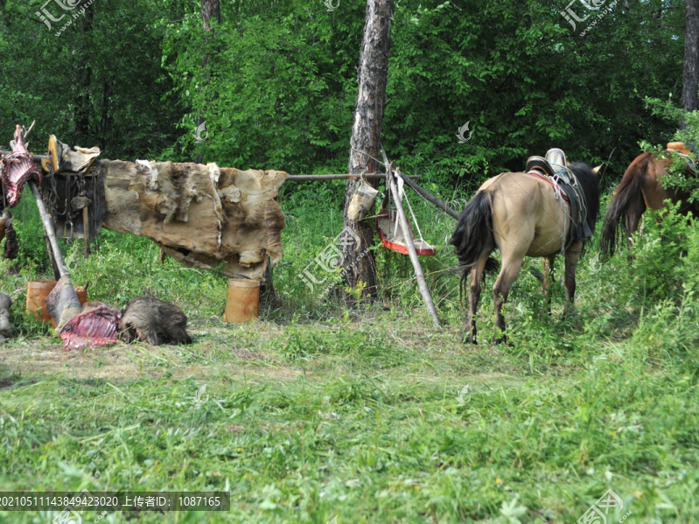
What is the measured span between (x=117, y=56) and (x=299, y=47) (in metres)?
9.45

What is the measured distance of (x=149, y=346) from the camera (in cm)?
1084

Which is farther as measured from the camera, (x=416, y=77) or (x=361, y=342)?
(x=416, y=77)

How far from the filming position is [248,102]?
2338 centimetres

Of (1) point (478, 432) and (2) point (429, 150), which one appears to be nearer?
(1) point (478, 432)

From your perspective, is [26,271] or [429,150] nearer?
[26,271]

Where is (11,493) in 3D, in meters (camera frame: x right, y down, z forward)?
(-1.46, 1.00, 5.17)

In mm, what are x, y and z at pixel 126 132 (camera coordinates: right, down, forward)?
(-6352, -3687, 34105)

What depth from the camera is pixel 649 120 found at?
102 ft

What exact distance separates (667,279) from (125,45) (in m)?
23.8

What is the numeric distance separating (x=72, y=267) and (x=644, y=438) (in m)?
9.05

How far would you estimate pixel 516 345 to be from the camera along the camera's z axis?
1082 centimetres

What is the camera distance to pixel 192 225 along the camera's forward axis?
43.0ft

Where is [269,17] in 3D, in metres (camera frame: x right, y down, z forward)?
(-1.85, -5.61, 27.57)

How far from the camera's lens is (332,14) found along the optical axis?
2651 centimetres

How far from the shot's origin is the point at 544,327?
11.1 meters

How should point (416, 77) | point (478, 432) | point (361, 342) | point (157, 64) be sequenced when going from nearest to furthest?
point (478, 432)
point (361, 342)
point (416, 77)
point (157, 64)

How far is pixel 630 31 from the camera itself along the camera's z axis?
2851 centimetres

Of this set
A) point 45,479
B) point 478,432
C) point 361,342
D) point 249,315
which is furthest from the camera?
point 249,315

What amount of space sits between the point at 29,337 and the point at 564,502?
23.4 ft

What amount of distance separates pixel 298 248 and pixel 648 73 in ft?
46.8

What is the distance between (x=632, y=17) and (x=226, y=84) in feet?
36.9

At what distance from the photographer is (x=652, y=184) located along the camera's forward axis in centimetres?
1508
